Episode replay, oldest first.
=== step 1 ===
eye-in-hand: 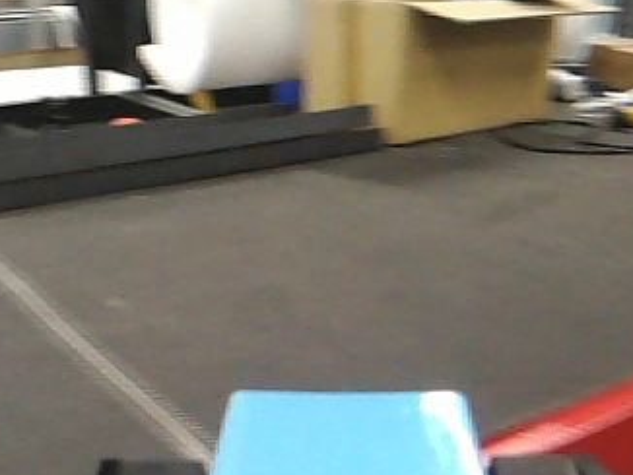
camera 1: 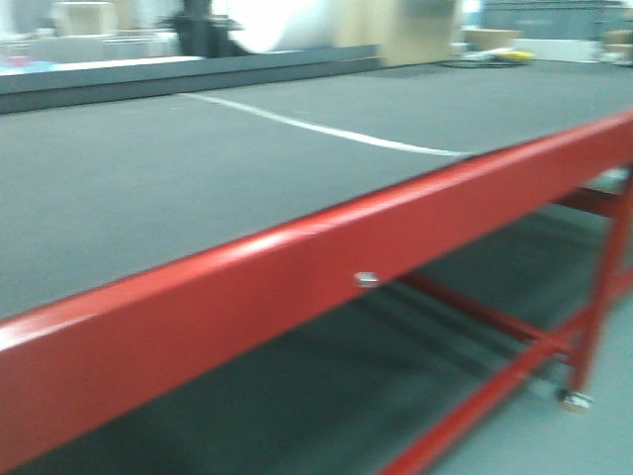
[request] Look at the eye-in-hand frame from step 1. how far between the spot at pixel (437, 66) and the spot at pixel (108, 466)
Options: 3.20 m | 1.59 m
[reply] 1.59 m
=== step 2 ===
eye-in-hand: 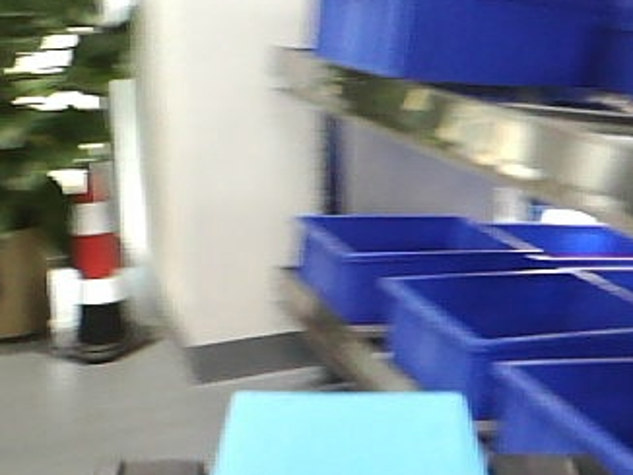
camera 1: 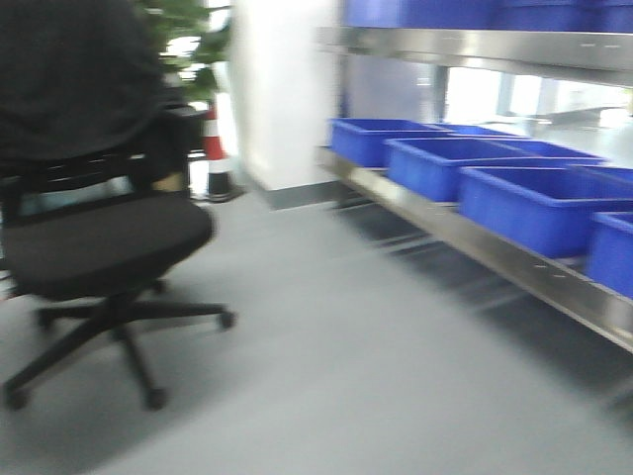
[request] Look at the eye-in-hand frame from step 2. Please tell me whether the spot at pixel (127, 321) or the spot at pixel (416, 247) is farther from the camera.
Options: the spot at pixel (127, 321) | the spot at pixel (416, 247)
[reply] the spot at pixel (127, 321)
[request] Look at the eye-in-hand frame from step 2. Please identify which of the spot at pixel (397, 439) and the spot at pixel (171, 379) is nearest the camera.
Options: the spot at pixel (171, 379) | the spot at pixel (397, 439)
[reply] the spot at pixel (397, 439)
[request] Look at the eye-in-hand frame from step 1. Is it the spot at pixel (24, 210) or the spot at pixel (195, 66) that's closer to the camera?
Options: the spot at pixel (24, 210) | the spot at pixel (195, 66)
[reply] the spot at pixel (24, 210)
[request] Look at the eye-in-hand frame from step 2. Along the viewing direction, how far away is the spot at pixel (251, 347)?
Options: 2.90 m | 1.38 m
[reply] 2.90 m
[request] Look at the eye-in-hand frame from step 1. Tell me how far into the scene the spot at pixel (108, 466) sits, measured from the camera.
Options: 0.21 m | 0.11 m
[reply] 0.11 m
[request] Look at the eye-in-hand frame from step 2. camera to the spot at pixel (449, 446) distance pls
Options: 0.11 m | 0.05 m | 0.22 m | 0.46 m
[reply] 0.11 m
